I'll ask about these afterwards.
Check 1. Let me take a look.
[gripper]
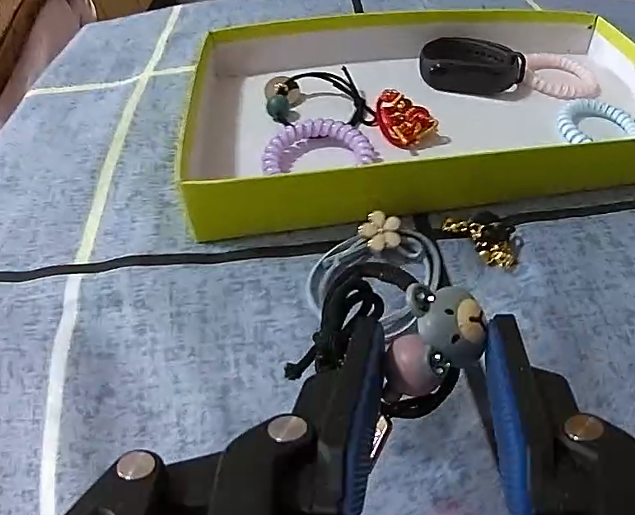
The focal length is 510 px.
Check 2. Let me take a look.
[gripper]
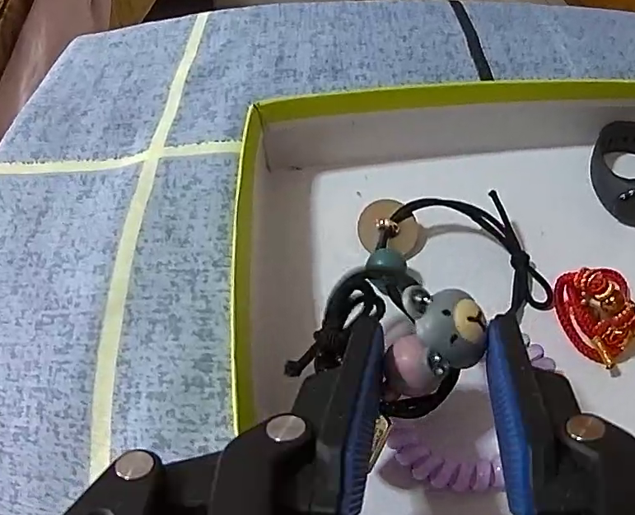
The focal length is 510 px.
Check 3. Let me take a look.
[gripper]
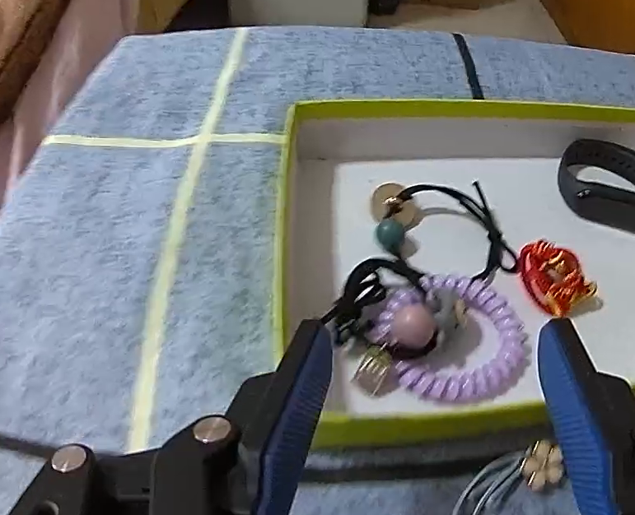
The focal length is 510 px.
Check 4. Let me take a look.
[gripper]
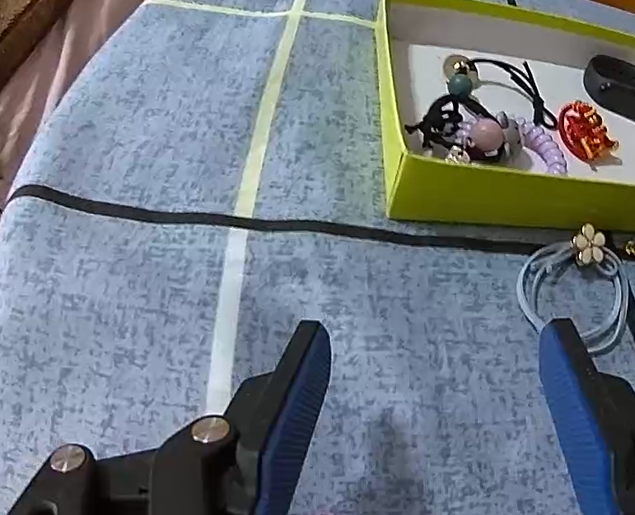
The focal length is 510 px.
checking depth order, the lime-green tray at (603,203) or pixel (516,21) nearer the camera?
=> lime-green tray at (603,203)
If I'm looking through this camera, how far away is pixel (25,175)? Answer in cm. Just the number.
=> 19.0
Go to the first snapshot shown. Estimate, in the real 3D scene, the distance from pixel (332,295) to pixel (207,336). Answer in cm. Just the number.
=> 7.5
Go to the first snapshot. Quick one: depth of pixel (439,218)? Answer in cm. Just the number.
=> 22.0
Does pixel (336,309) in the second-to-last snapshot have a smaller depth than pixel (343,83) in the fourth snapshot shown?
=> Yes.
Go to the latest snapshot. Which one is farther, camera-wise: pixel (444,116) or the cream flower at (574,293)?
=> pixel (444,116)
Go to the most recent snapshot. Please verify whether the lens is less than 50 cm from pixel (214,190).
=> Yes.
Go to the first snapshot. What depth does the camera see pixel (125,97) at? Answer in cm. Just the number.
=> 30.3
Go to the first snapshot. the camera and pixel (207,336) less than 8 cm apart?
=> No.
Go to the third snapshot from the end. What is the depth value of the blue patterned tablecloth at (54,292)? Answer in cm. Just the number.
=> 17.6
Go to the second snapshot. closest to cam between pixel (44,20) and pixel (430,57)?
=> pixel (430,57)
